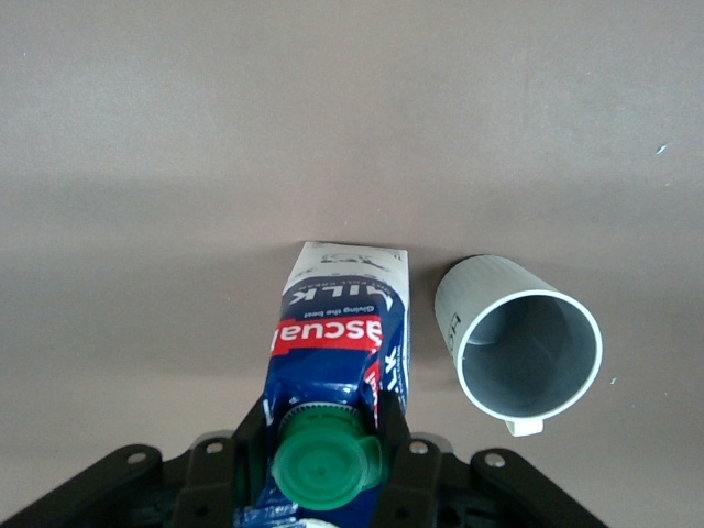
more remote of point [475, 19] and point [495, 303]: Point [475, 19]
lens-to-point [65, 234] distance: 0.324 m
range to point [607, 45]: 0.284 m
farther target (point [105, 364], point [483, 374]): Point [105, 364]
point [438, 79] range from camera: 0.292 m
